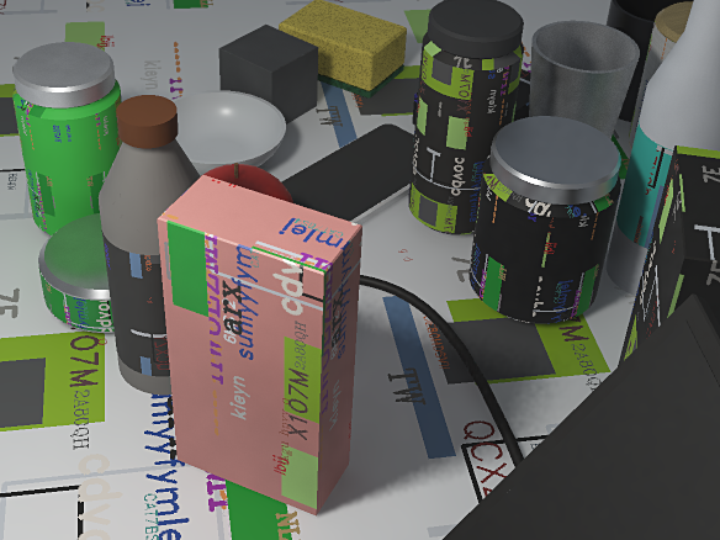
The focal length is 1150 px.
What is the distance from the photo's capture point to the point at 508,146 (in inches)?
27.13

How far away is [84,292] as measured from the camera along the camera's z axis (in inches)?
26.95

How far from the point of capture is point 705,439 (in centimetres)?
45.2

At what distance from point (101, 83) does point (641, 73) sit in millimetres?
424

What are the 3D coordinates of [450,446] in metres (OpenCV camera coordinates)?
(0.051, 0.100, 0.647)

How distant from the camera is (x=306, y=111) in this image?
0.911m

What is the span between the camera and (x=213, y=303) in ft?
1.781

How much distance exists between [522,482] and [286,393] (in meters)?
0.120

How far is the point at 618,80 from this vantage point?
775 millimetres

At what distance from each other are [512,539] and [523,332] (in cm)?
21.4

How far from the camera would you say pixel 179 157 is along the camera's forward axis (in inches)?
23.36

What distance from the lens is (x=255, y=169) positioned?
2.400ft

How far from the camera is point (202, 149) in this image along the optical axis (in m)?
0.858

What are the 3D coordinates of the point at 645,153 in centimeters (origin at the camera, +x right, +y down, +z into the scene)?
(17.4, -7.1, 69.9)

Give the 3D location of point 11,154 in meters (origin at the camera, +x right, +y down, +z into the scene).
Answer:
(-0.256, -0.085, 0.849)
